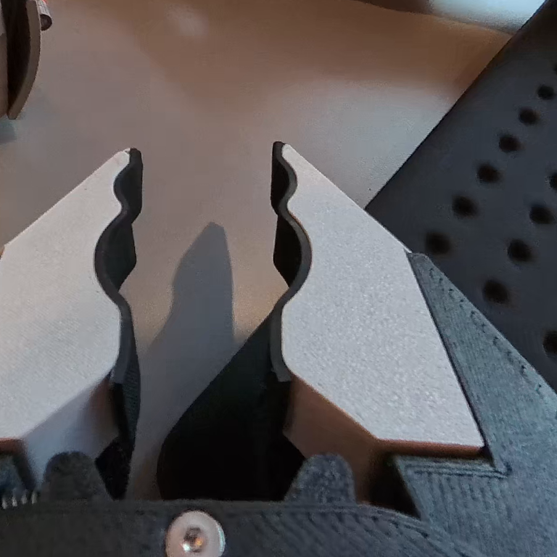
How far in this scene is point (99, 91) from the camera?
182 millimetres

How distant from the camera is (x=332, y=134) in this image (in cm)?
21.1

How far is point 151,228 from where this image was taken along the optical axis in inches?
6.75

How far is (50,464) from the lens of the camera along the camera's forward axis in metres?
0.062

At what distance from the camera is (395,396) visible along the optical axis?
0.245 feet

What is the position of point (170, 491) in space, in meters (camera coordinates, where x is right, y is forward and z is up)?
(-0.031, 0.144, -0.056)

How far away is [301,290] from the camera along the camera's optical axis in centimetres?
8.8

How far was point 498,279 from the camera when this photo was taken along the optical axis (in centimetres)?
18.2

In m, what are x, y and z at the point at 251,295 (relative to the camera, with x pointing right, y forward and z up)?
(-0.011, 0.176, -0.004)

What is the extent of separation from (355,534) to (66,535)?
0.030 metres

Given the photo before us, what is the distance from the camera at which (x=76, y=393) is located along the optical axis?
0.226 feet

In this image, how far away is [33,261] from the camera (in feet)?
0.286

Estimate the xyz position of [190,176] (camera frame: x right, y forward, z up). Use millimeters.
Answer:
(-35, 183, 40)

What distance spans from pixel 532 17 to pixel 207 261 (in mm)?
227
